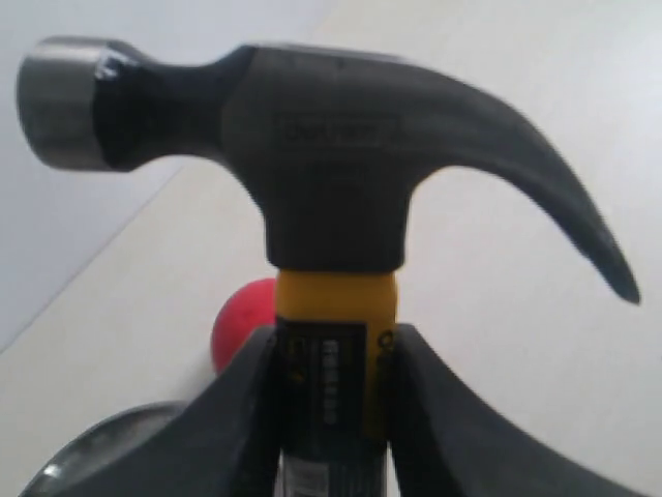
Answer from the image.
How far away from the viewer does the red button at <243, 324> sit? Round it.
I'd estimate 35 cm.
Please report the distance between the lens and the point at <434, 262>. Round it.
It's 41 cm away.
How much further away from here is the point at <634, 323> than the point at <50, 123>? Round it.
Approximately 27 cm.
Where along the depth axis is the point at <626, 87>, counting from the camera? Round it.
Around 45 cm.
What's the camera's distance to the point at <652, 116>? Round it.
Depth: 43 cm.
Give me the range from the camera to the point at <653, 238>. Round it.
Depth: 38 cm.
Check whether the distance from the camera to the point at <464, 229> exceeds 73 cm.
No.
